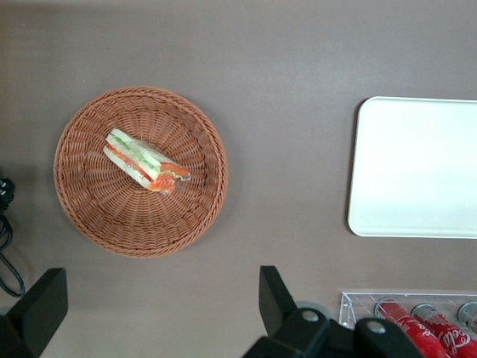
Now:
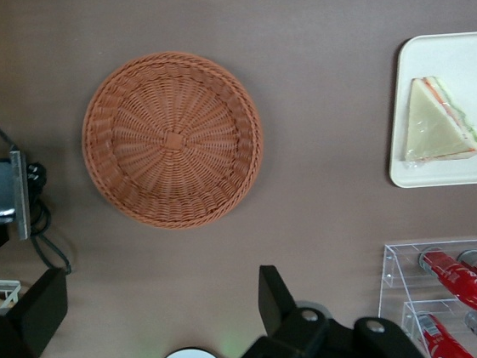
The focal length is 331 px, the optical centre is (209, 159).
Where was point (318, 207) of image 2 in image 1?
[279, 248]
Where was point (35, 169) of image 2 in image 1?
[3, 185]
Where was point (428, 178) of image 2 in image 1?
[384, 228]
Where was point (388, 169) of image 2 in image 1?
[347, 217]
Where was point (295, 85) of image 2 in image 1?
[263, 129]
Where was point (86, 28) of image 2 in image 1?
[73, 57]
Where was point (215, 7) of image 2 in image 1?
[195, 51]
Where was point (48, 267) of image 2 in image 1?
[1, 287]
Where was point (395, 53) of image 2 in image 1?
[356, 109]
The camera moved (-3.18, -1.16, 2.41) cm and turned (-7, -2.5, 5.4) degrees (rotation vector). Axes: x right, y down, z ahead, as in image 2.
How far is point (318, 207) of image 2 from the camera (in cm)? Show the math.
Match in image 1: (279, 248)
Lens distortion: small
With the camera's turn undone = (279, 248) rotated by (7, 2.5, -5.4) degrees = (298, 199)
Disparity in x = 298 - 318 = -20 px
Pixels from centre = 298 - 209 = 89 px
Depth = (focal length * move right - pixels from centre * move ahead) / disparity = (331 * (-3.18) - 89 * 2.41) / (-20) = (-1052.58 - 214.49) / (-20) = -1267.07 / (-20) = 63.4 cm
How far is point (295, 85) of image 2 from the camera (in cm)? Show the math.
Match in image 1: (263, 129)
Lens distortion: small
With the camera's turn undone = (263, 129) rotated by (7, 2.5, -5.4) degrees = (274, 81)
Disparity in x = 274 - 295 = -21 px
Pixels from centre = 274 - 209 = 65 px
Depth = (focal length * move right - pixels from centre * move ahead) / disparity = (331 * (-3.18) - 65 * 2.41) / (-21) = (-1052.58 - 156.65) / (-21) = -1209.23 / (-21) = 57.6 cm
